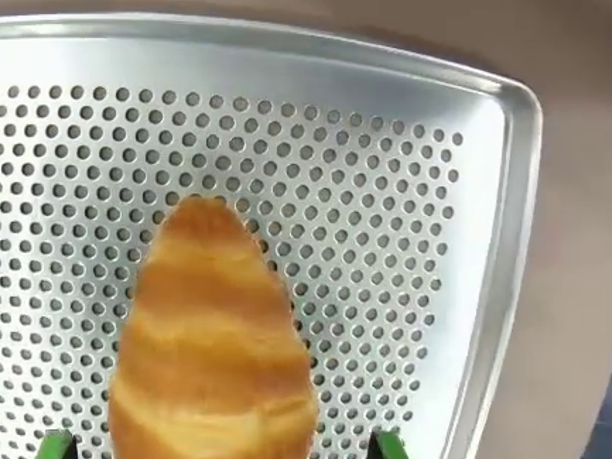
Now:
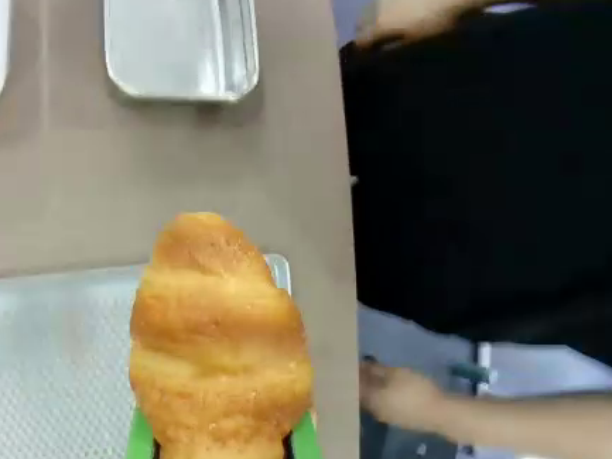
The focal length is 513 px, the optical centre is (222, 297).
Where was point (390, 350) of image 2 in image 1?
hidden
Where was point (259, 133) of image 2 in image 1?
out of view
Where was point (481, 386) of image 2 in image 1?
out of view
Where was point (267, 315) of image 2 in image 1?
moved
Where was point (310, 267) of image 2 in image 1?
[575, 137]
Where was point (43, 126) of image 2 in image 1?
out of view
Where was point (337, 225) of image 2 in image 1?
out of view
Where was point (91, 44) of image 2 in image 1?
out of view
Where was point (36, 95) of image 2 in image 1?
out of view
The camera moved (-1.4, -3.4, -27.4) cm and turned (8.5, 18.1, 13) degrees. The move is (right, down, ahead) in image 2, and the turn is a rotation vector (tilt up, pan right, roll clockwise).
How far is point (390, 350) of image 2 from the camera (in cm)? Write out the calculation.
Match in image 1: hidden, so can't triangulate
Depth ≈ 164.3 cm
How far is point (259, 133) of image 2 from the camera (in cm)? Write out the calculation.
Match in image 1: out of view, so can't triangulate
Depth ≈ 46.1 cm
